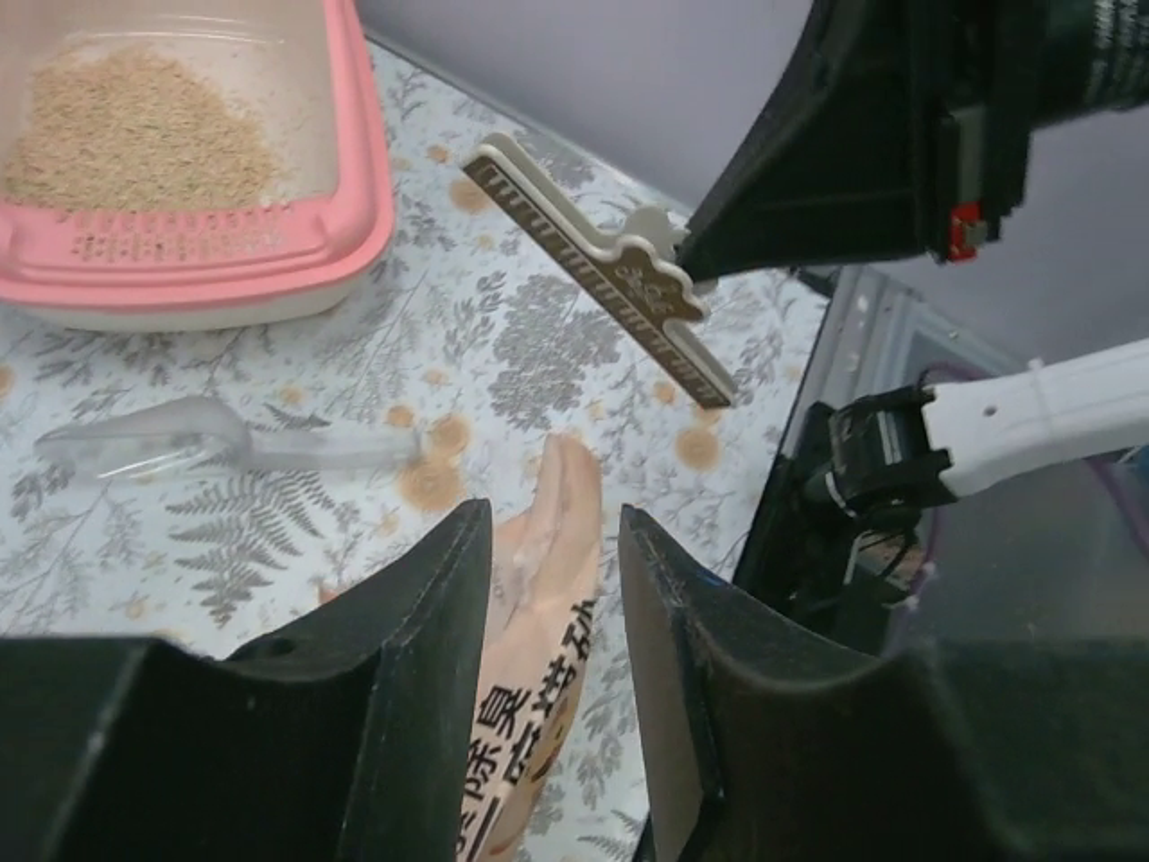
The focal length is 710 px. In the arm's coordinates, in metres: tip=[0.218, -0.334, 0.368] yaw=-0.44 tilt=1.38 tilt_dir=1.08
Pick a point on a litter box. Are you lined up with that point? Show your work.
Litter box: at (280, 259)
Where the gripper would land if lowered vertically: (426, 715)
Error right in the image ≈ -0.127 m
Error up in the image ≈ 0.262 m
Image right, in the arm's axes = (cos(yaw), sin(yaw)) = (cos(-0.44), sin(-0.44)) = (0.905, -0.426)
Image up, in the arm's axes = (-sin(yaw), cos(yaw)) = (0.426, 0.905)
Move = error right * image right + error up * image up = -0.127 * (0.905, -0.426) + 0.262 * (0.426, 0.905) = (-0.003, 0.291) m
Goal = tip + move = (0.218, -0.334) + (-0.003, 0.291) = (0.215, -0.043) m
Length of the move = sqrt((-0.003)^2 + 0.291^2) = 0.291 m
Lined up (within 0.02 m)? 0.291 >= 0.02, so no
